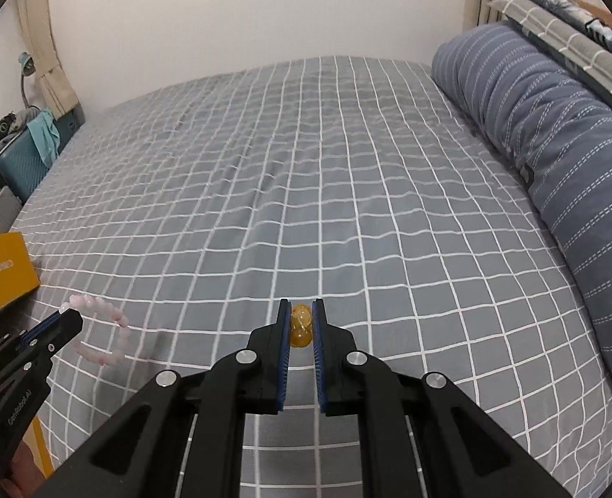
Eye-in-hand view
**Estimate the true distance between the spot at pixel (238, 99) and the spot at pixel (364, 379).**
approximately 73.1 cm

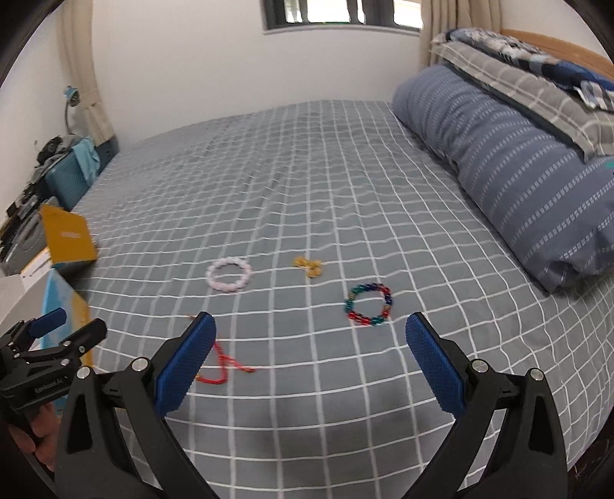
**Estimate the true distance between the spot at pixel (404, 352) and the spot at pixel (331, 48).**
approximately 110.0 cm

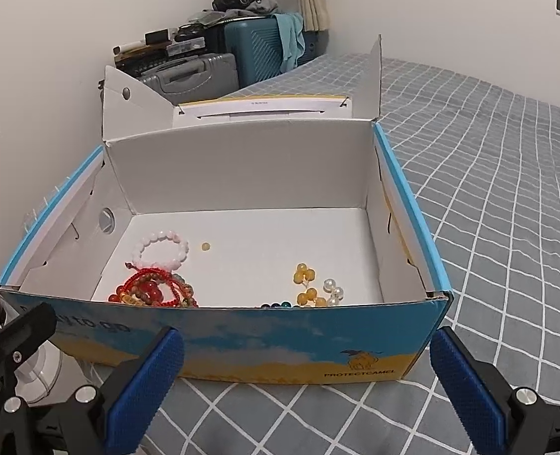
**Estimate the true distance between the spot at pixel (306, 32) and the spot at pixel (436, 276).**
approximately 130.6 cm

